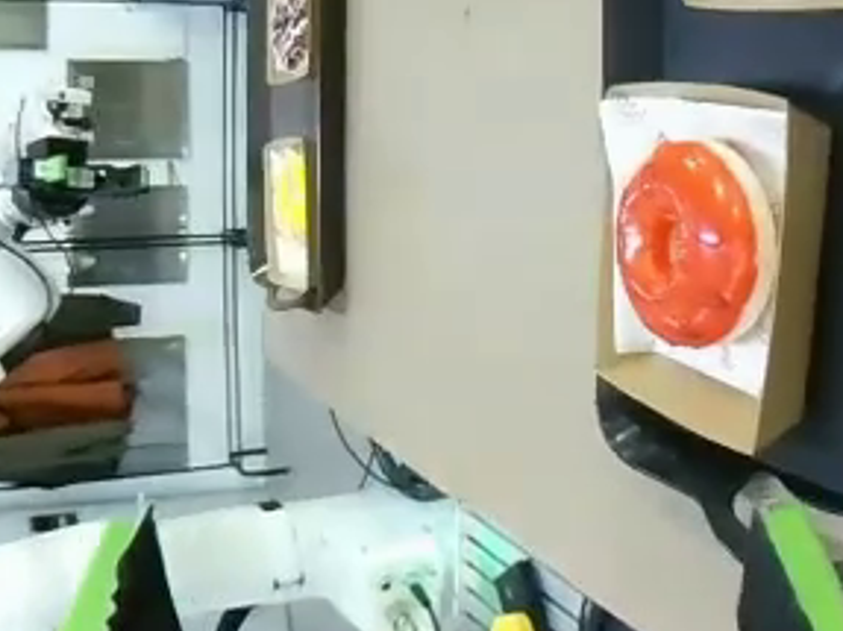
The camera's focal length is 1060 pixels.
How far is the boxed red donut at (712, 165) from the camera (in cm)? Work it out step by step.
Physical size ≈ 14.9 cm
Opposite edges: (695, 429), (716, 86)
Apparent size = √((716 - 695)² + (429 - 86)²) = 344 px
Depth = focal length × physical size / apparent size = 1060 × 14.9 / 344 = 45.9 cm
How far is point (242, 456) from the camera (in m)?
4.55
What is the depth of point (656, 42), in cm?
51.4
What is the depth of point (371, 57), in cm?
90.7
